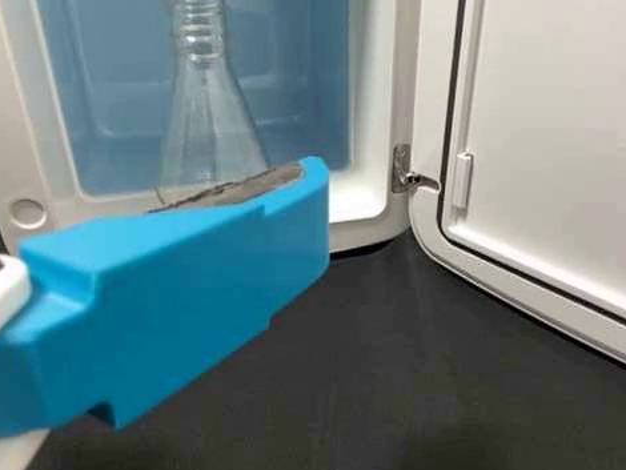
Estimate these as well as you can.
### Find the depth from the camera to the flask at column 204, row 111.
Approx. 37.8 centimetres.

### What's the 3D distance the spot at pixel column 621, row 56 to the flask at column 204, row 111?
Approx. 24.1 centimetres.

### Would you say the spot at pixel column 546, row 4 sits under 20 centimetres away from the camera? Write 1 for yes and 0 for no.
0

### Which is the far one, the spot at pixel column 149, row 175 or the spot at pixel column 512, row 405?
The spot at pixel column 149, row 175.

